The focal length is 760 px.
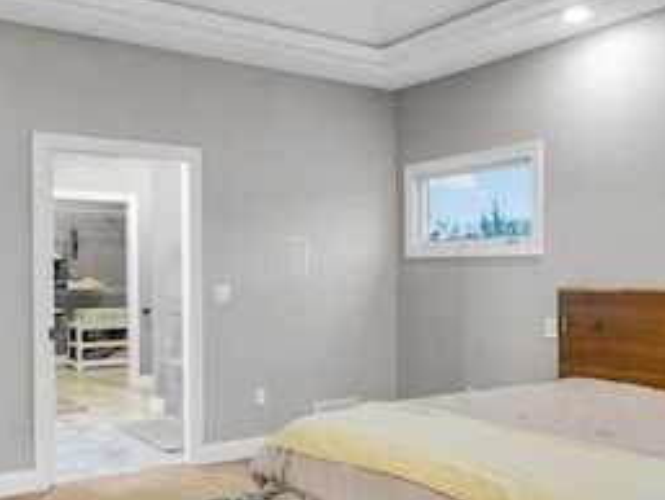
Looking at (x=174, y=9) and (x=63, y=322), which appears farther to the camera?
(x=63, y=322)

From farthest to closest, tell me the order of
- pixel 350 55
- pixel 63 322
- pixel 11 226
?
1. pixel 63 322
2. pixel 350 55
3. pixel 11 226

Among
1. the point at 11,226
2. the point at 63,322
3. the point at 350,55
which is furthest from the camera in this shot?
the point at 63,322

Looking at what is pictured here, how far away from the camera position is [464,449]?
8.15ft

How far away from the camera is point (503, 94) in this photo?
5056mm

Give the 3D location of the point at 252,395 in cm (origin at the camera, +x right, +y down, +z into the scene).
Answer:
(-55, 101, 525)

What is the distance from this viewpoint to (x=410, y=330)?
5.83m

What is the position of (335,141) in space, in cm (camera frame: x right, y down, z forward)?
(2, -81, 567)

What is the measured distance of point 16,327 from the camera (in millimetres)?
4370

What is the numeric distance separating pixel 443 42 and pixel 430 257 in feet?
5.22

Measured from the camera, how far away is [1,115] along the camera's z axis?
4.36 metres

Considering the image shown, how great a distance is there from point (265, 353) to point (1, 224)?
1921mm

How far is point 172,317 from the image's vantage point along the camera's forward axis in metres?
6.64

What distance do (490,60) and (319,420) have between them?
307 cm

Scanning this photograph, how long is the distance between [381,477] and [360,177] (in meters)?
3.53

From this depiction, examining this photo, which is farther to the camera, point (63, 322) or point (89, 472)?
point (63, 322)

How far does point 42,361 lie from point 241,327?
1.34 metres

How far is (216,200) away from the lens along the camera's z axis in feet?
16.8

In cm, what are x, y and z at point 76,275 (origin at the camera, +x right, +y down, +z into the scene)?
(-398, 41, 1187)

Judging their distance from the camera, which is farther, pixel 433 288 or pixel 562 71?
pixel 433 288

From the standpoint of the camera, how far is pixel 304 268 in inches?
217

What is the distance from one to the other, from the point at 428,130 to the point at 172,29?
2072mm

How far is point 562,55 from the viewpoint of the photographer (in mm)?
4660
